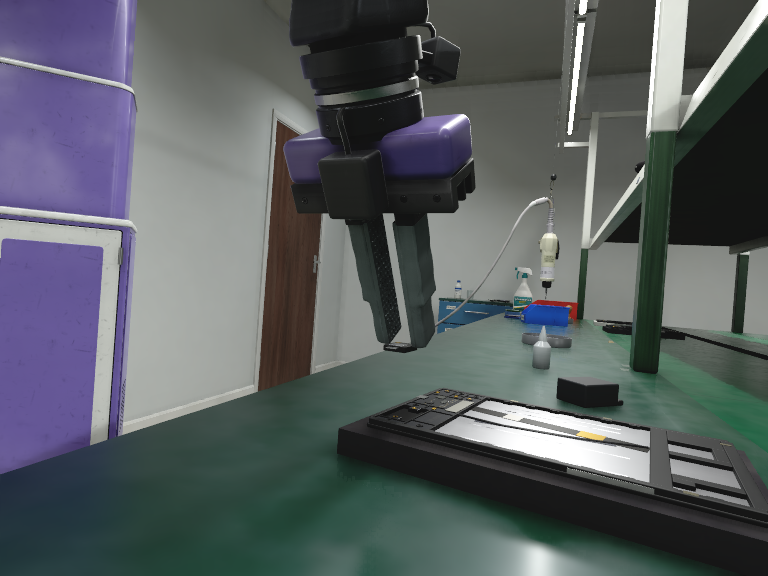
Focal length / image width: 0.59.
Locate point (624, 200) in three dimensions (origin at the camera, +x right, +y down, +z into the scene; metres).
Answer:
(0.686, -0.249, 1.330)

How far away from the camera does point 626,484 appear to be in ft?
0.764

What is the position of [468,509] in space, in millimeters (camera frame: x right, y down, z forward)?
(43, 114, 240)

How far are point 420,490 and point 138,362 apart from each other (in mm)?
2467

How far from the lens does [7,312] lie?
2.646 feet

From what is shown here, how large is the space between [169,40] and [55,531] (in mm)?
2774

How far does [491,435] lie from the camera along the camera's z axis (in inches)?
11.76

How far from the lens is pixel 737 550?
0.655 ft

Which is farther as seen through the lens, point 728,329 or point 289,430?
point 728,329

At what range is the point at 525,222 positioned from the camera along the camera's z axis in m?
3.985

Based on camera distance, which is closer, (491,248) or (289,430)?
(289,430)

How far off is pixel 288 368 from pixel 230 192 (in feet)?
4.917

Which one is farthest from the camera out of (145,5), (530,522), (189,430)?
(145,5)

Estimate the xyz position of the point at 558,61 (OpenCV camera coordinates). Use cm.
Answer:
(135.7, -176.1, 362.7)

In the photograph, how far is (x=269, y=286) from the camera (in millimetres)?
3407

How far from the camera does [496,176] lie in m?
4.075

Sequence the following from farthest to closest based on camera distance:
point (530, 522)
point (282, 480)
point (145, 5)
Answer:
1. point (145, 5)
2. point (282, 480)
3. point (530, 522)

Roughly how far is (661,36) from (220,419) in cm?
85.5

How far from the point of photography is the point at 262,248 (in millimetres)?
3289

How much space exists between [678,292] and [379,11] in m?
4.058

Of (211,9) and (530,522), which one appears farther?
(211,9)

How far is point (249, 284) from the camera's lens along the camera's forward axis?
317.8 cm

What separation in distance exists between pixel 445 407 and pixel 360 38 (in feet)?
0.828
